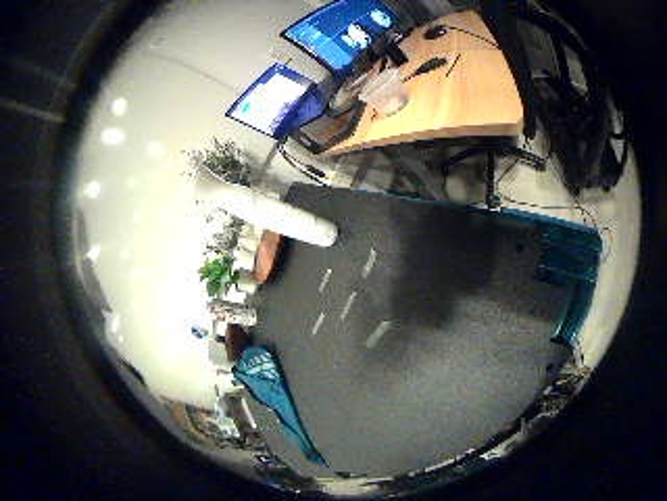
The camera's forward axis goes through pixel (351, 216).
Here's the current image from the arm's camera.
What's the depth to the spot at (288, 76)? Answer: 49.5cm
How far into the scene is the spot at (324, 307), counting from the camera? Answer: 24.2cm
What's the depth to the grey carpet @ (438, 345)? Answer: 11.4cm
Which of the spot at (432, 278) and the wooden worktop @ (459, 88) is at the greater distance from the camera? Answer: the wooden worktop @ (459, 88)
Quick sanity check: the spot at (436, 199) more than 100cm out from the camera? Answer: no
